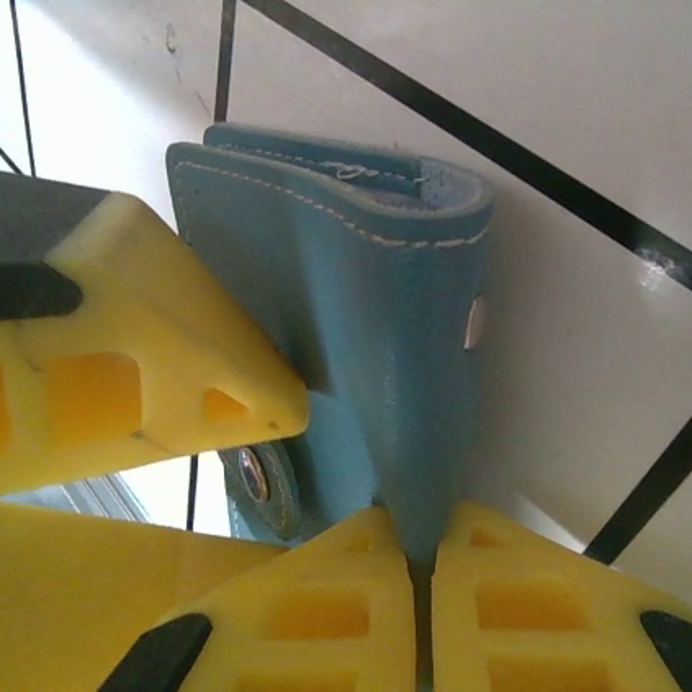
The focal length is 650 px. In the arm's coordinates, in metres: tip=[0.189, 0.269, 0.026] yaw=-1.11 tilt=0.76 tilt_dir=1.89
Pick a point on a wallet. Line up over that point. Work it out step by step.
Wallet: at (350, 246)
Going straight down, the gripper lands at: (492, 489)
Error right in the image ≈ 0.000 m
Error up in the image ≈ 0.047 m
Image right, in the arm's axes = (cos(yaw), sin(yaw)) = (cos(-1.11), sin(-1.11)) = (0.445, -0.896)
Image up, in the arm's axes = (-sin(yaw), cos(yaw)) = (0.896, 0.445)
Move = error right × image right + error up × image up = 0.000 × (0.445, -0.896) + 0.047 × (0.896, 0.445) = (0.042, 0.021) m
Target = tip + move = (0.189, 0.269) + (0.042, 0.021) = (0.231, 0.290) m
Length of the move = √(0.042² + 0.021²) = 0.047 m
Lined up already (within 0.02 m)? 0.047 ≥ 0.02, so no
